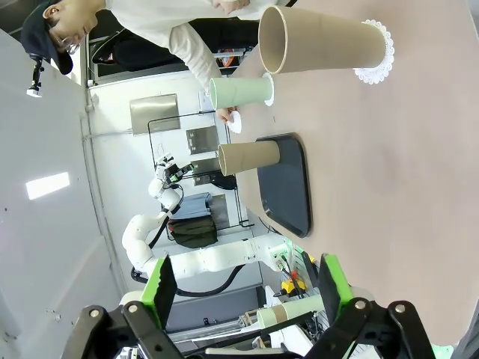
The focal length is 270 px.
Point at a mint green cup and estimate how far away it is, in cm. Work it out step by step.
Pixel: (228, 93)
Edges: (239, 78), (242, 104)
Size in pixels = sqrt((242 - 239)**2 + (104 - 78)**2) = 26 px
Actual size ~ 6.9 cm
Distance = focal length * actual size / size in pixels = 270 * 6.9 / 26 = 71.7 cm
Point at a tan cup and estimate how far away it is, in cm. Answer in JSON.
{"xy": [300, 40], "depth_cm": 25.5}
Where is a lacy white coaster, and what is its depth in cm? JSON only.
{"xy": [375, 75], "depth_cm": 33.5}
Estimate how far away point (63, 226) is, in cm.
273.8
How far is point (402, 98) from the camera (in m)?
0.299
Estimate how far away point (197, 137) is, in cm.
446.0
